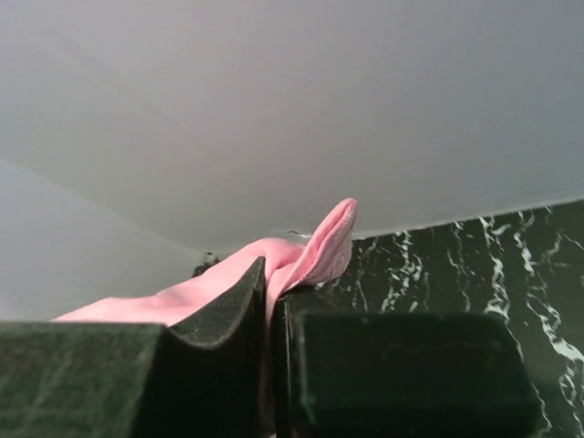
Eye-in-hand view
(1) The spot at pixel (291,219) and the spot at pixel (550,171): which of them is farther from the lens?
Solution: the spot at pixel (291,219)
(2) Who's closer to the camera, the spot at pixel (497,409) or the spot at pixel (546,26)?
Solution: the spot at pixel (497,409)
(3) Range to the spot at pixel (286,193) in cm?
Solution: 58.7 cm
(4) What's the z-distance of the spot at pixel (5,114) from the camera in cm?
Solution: 56.2 cm
